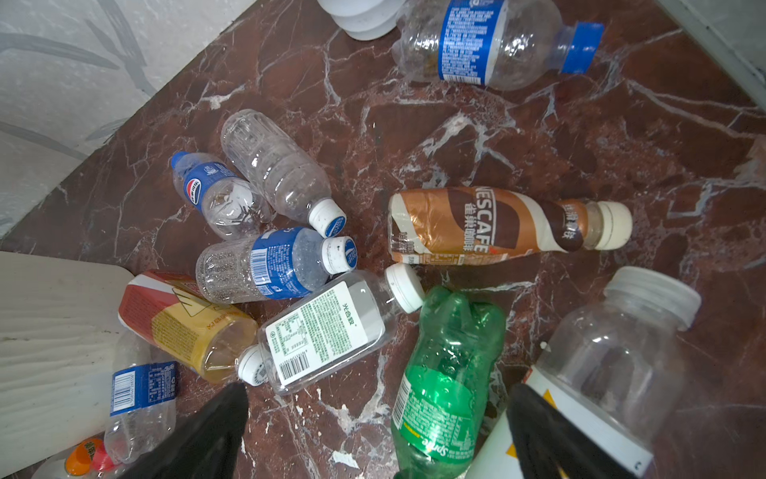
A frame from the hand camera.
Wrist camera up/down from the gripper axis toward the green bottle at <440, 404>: Down.
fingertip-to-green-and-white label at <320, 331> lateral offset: Left 4.4 cm.
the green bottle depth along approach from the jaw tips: 5.3 cm.
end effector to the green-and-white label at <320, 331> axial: 11.8 cm.
